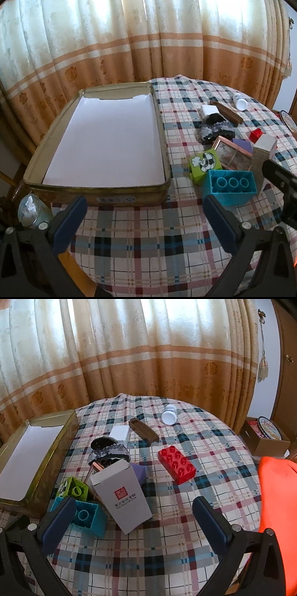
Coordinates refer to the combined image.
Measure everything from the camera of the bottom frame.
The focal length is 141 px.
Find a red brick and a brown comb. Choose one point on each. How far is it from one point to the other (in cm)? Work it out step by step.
Red brick: pixel (177, 467), depth ≈ 19.6 cm
Brown comb: pixel (144, 434), depth ≈ 27.8 cm
Offset across the image ≈ 7.3 cm
Depth offset = 27.8 - 19.6 = 8.2 cm
Straight-line distance = sqrt(offset across the image^2 + depth offset^2) = sqrt(7.3^2 + 8.2^2) = 11.0 cm
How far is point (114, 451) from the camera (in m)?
0.22
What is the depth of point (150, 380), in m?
0.54
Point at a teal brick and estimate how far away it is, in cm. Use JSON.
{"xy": [84, 516], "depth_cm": 14.2}
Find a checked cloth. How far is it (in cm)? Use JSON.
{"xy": [178, 527], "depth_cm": 14.4}
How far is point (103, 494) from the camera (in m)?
0.12
